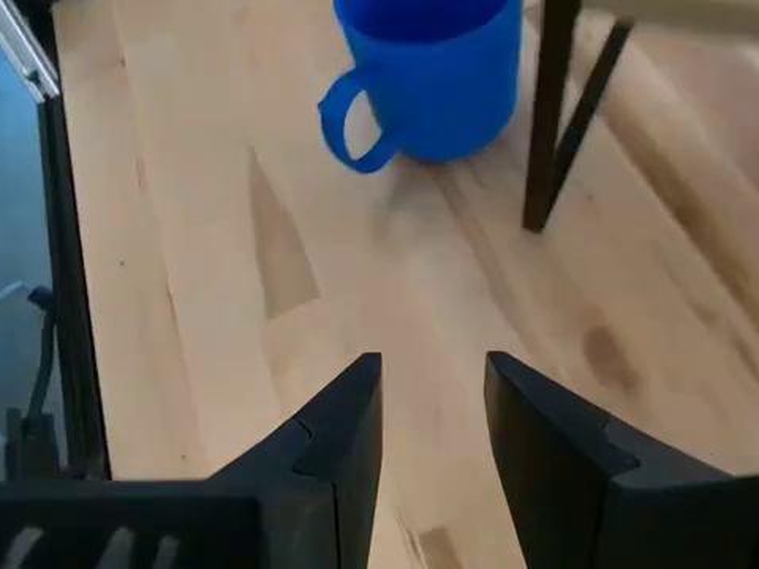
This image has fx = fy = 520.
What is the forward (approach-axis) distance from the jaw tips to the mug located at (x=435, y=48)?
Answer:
140 millimetres
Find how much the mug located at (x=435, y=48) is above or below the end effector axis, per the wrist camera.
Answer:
73 millimetres up
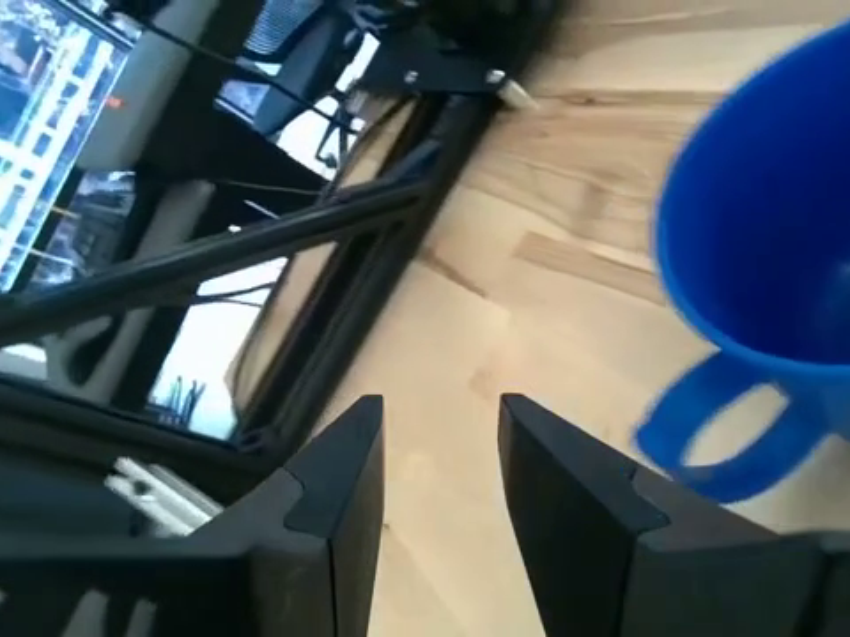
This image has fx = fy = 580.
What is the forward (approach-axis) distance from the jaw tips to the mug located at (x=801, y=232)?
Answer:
73 millimetres
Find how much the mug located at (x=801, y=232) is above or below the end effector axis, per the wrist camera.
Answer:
20 millimetres up
